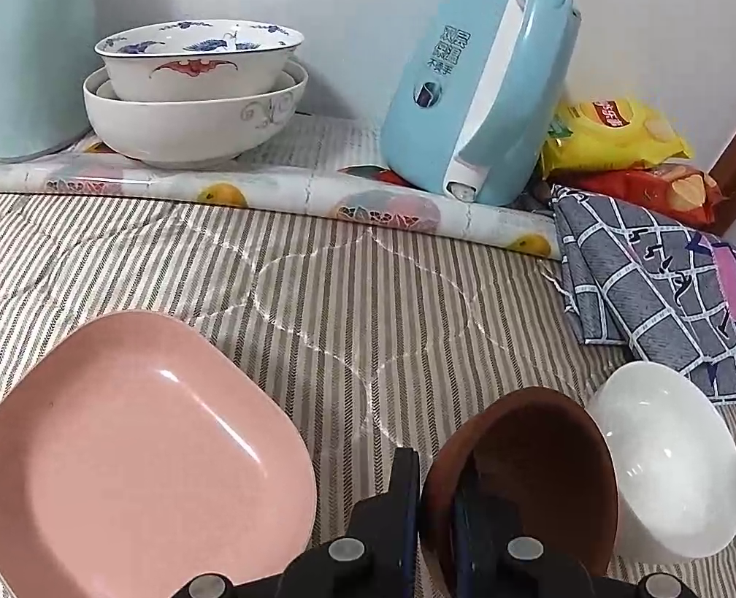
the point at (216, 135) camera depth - 30 centimeters
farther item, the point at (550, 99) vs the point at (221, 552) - the point at (550, 99)
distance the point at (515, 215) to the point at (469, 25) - 16 centimeters
